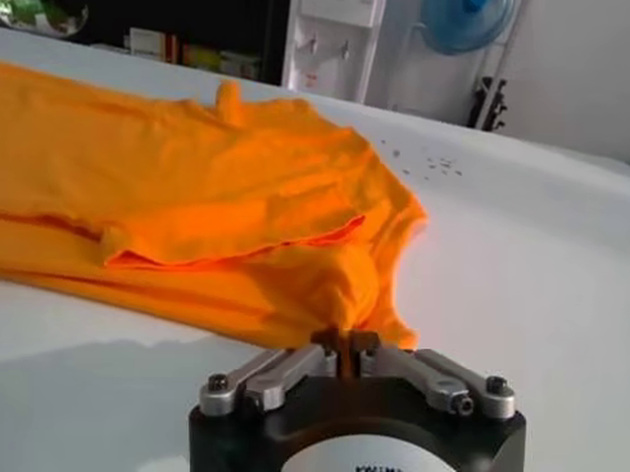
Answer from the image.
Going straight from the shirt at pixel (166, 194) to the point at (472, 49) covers 132.4 cm.
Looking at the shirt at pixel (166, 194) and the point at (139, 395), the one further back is the shirt at pixel (166, 194).
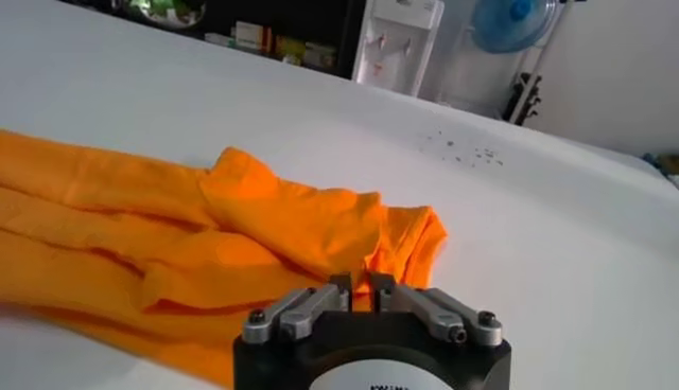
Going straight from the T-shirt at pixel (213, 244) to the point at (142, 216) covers 7.0 cm.
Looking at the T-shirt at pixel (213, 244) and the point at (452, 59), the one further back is the point at (452, 59).
